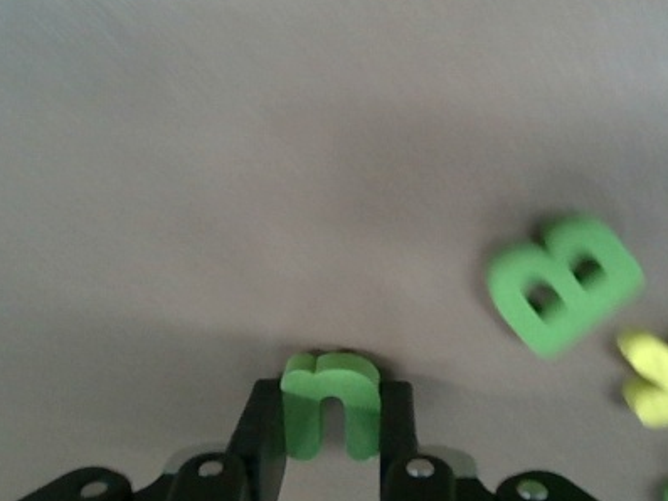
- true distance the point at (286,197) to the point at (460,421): 7.1 centimetres
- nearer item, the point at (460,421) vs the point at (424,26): the point at (424,26)
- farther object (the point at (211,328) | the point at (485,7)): the point at (211,328)
